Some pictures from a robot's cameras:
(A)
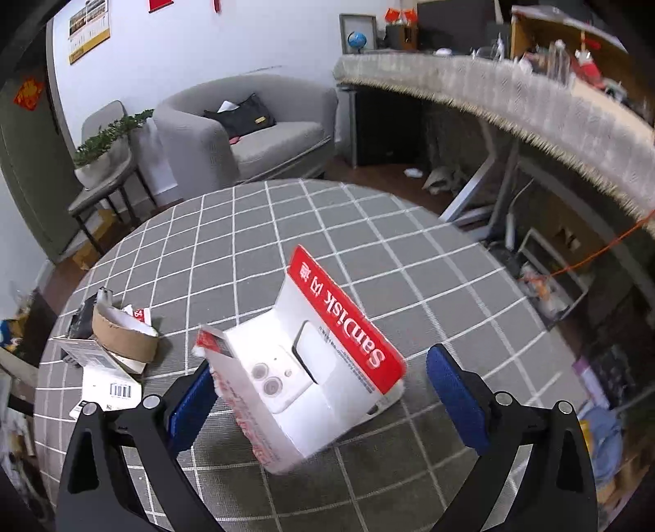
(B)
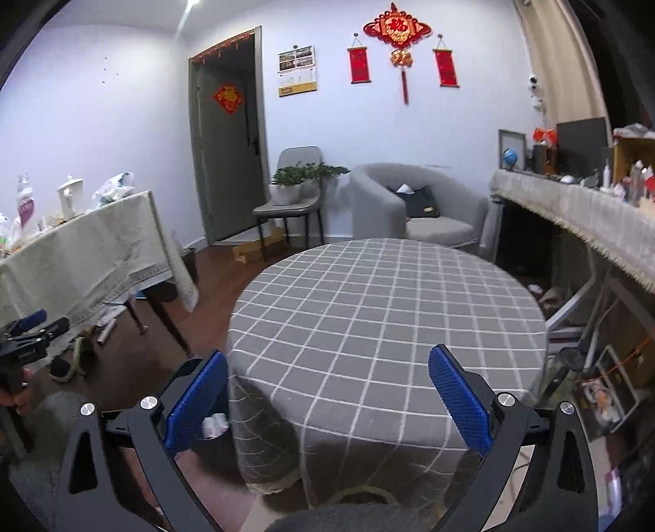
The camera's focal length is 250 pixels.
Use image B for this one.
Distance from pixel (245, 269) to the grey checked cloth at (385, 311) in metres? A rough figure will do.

1.62

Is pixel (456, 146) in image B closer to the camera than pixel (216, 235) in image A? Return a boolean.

False

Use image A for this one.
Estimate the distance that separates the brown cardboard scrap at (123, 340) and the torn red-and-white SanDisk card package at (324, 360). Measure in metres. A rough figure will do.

0.13

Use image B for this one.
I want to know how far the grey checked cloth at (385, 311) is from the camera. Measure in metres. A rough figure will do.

0.33

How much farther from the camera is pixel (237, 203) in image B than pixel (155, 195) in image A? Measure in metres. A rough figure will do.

1.35

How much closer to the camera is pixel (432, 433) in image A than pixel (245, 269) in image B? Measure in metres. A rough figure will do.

1.70

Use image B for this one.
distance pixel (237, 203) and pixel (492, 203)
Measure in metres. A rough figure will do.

2.51

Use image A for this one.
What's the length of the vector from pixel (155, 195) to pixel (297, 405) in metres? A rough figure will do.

1.73

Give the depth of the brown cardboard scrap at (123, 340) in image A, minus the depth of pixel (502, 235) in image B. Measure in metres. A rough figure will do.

-1.22

